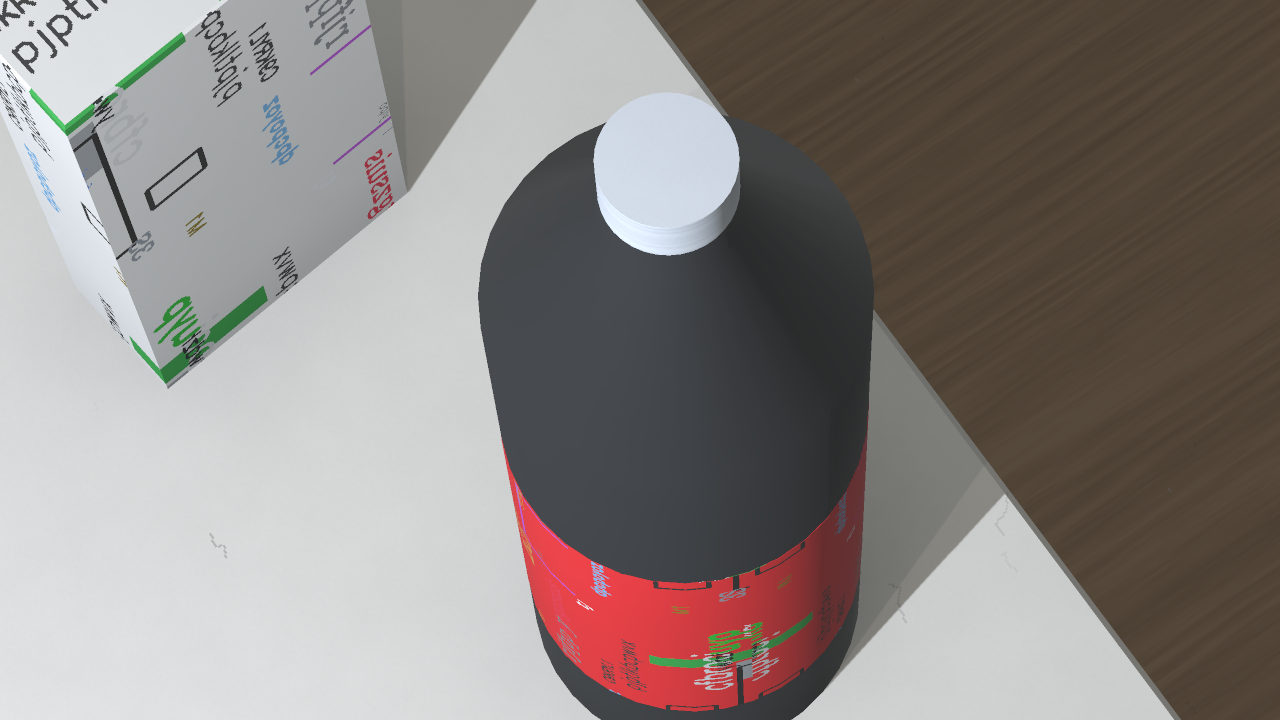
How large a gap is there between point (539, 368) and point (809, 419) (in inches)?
2.37

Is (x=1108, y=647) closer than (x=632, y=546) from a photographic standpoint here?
No

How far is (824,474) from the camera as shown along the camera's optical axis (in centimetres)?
102.7

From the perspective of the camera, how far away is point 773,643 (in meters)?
1.12

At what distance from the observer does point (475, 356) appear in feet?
4.07

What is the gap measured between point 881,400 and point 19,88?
0.28 metres

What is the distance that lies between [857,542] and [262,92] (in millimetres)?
188

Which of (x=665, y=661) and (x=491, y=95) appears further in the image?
(x=491, y=95)

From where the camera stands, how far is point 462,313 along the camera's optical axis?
1.25 m

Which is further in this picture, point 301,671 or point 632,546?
point 301,671

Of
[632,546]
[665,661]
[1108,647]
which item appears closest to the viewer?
[632,546]

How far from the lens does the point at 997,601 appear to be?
1214mm

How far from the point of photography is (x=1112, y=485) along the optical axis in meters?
1.96

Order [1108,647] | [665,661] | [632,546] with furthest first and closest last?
[1108,647] > [665,661] > [632,546]

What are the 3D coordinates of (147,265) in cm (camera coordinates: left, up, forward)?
(12.7, 2.4, 116.4)

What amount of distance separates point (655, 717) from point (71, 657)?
163 millimetres

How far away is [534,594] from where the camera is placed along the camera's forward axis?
1.16 m

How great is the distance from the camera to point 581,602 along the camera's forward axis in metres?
1.10

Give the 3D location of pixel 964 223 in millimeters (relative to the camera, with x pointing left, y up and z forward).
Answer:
(-144, 61, 2001)

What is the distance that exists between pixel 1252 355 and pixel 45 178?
3.046 feet

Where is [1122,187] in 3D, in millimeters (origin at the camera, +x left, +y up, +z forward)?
(-215, 77, 2005)

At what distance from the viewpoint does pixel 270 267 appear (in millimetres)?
1226

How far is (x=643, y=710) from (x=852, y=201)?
0.85m
